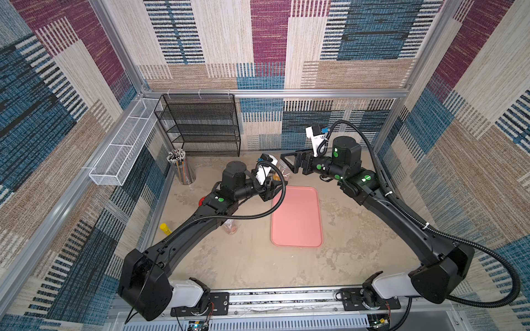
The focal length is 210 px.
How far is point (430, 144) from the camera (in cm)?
85.0
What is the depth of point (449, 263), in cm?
39.7
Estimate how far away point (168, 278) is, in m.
0.45
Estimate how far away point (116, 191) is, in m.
0.79
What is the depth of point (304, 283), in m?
0.80
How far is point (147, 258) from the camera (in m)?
0.43
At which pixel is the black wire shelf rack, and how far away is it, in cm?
(196, 124), 111.8 cm
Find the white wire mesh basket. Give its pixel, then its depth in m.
(113, 167), 0.716 m
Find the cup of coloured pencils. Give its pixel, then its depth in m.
(187, 175), 1.047 m
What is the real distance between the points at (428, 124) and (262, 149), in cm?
80.1
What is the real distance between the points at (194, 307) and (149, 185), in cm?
62.3
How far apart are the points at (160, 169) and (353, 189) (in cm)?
99.2
